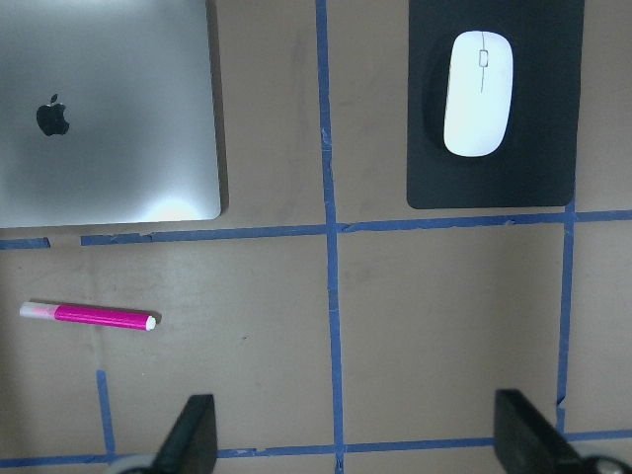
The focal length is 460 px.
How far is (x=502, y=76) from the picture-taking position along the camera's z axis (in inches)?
16.33

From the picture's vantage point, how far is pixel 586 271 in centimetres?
46.7

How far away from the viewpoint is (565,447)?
11.1 cm

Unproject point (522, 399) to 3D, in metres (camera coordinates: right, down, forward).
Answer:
(0.061, 0.048, 0.137)

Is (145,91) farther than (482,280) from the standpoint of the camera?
No

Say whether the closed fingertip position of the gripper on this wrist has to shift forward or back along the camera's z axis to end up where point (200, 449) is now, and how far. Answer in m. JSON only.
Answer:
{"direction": "back", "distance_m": 0.031}

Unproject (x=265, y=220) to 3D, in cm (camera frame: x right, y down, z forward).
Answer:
(-5.3, -1.6, 45.6)

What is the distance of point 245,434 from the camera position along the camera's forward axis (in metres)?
0.494

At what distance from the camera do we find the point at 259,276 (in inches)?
18.34

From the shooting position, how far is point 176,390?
48.5cm

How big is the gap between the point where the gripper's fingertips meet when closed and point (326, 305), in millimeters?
311

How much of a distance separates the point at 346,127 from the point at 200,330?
0.827ft

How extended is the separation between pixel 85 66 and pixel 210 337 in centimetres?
28.7

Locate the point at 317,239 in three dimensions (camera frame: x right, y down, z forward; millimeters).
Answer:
(-1, 2, 460)

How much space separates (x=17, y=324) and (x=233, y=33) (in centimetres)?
36.7

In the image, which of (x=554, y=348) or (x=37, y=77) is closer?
(x=37, y=77)

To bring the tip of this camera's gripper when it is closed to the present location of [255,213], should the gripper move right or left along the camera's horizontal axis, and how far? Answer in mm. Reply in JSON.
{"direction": "left", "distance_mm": 74}

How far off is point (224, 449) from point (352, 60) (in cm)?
42.3

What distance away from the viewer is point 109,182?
1.448 feet

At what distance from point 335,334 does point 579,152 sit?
301 millimetres

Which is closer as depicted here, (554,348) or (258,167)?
(258,167)

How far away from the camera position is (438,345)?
1.570 ft

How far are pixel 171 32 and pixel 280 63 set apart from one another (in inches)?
4.08

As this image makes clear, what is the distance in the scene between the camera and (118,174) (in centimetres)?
44.0

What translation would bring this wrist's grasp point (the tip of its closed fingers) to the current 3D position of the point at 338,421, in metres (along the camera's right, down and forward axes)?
(0.010, 0.140, 0.332)
